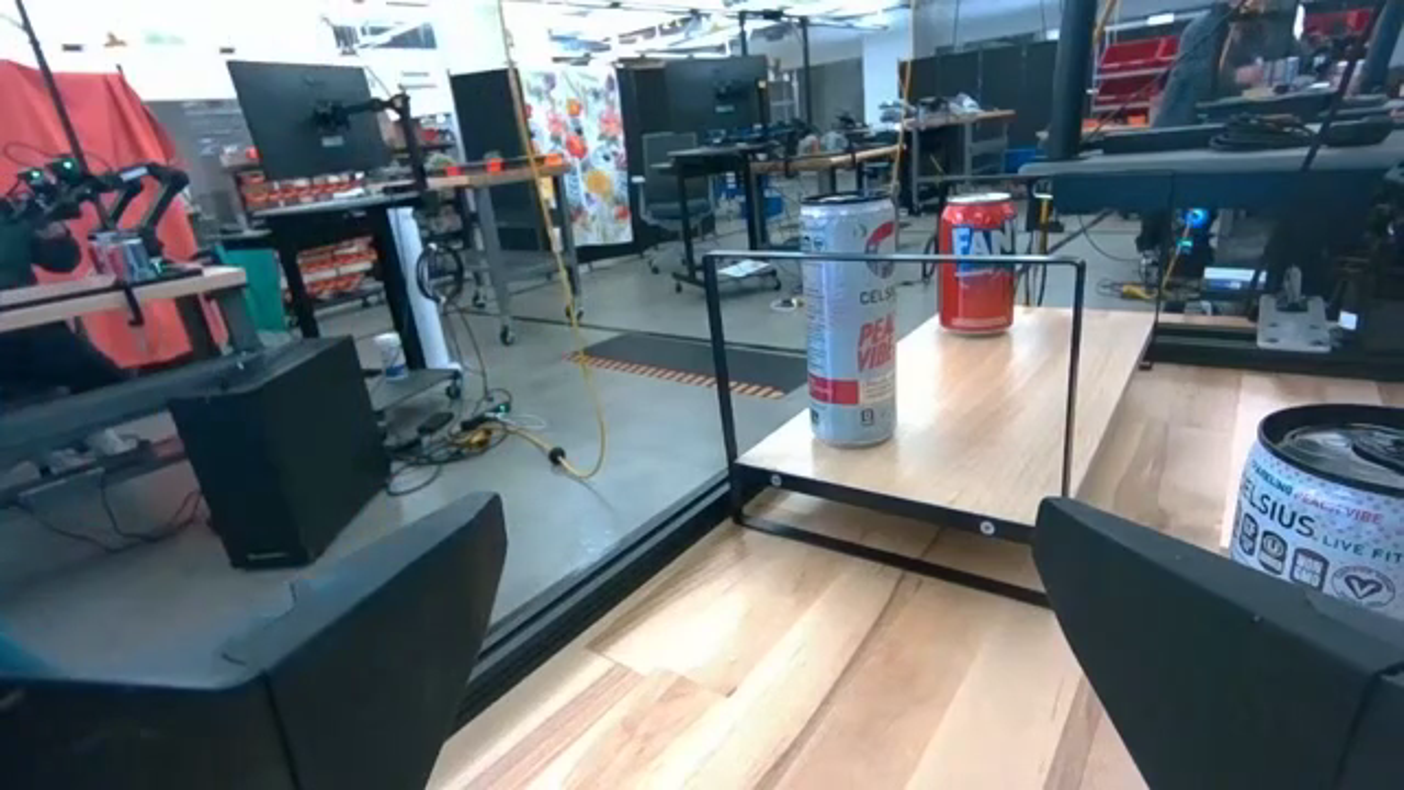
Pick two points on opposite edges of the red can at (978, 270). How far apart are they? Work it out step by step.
True size ~ 12.5 cm
Endpoints: (978, 194), (978, 332)
Size in the image = 332 - 194 = 138 px
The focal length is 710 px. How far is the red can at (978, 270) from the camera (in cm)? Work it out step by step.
Depth = focal length * true size / size in the image = 710 * 12.5 / 138 = 64.3 cm
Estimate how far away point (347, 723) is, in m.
0.07
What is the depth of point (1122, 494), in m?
0.46
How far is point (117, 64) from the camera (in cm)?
334.4
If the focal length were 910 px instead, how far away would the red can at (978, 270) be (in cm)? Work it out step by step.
Depth = focal length * true size / size in the image = 910 * 12.5 / 138 = 82.4 cm
